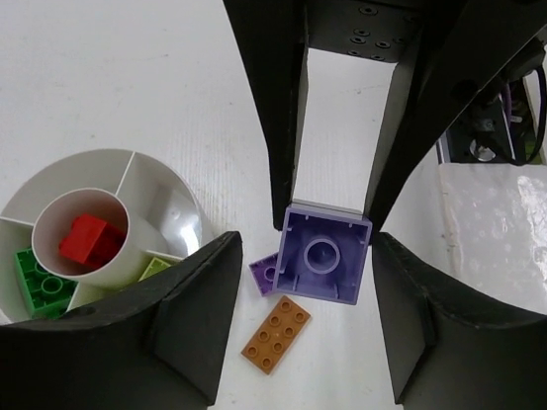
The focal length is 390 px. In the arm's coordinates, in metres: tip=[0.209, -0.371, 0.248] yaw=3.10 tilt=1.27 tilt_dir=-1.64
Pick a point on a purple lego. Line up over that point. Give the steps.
Purple lego: pixel (323, 239)
Spot straight below the gripper: (304, 240)
Error right in the picture ~ 0.007 m
Error up in the picture ~ -0.002 m
Picture right, in the arm's axes = (cos(yaw), sin(yaw)) = (cos(3.10), sin(3.10)) = (-0.999, 0.042)
Picture up, in the arm's axes = (-sin(yaw), cos(yaw)) = (-0.042, -0.999)
Move = error right * picture right + error up * picture up = 0.007 * (-0.999, 0.042) + (-0.002) * (-0.042, -0.999) = (-0.007, 0.002) m
Goal = tip + move = (0.209, -0.371) + (-0.007, 0.002) = (0.202, -0.369) m
Distance to move = sqrt((-0.007)**2 + 0.002**2) = 0.007 m
Lined up already (within 0.02 m)? 0.007 < 0.02, so yes
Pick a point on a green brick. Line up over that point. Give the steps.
Green brick: pixel (46, 293)
Spot straight below the gripper: (304, 240)
Error right in the picture ~ -0.183 m
Error up in the picture ~ 0.000 m
Picture right, in the arm's axes = (cos(yaw), sin(yaw)) = (cos(3.10), sin(3.10)) = (-0.999, 0.042)
Picture up, in the arm's axes = (-sin(yaw), cos(yaw)) = (-0.042, -0.999)
Move = error right * picture right + error up * picture up = -0.183 * (-0.999, 0.042) + 0.000 * (-0.042, -0.999) = (0.183, -0.008) m
Goal = tip + move = (0.209, -0.371) + (0.183, -0.008) = (0.392, -0.379) m
Distance to move = sqrt(0.183**2 + (-0.008)**2) = 0.183 m
Lined up already (within 0.02 m)? 0.183 >= 0.02, so no
